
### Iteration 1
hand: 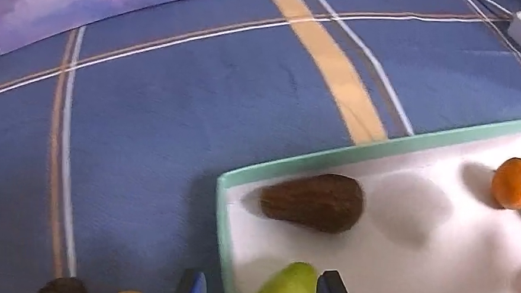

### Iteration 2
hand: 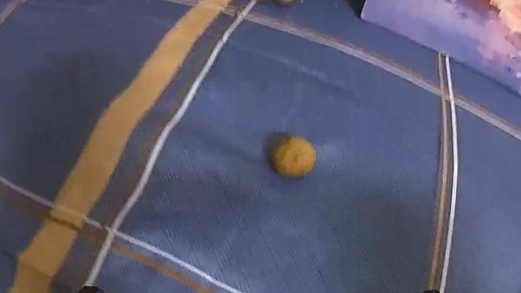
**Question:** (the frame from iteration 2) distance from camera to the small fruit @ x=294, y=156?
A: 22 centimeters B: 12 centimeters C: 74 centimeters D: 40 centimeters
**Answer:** A: 22 centimeters

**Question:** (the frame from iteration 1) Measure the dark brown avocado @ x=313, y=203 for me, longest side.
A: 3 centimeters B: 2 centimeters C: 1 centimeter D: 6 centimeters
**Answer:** D: 6 centimeters

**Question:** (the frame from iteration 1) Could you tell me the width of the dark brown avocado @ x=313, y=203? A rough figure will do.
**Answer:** 3 centimeters

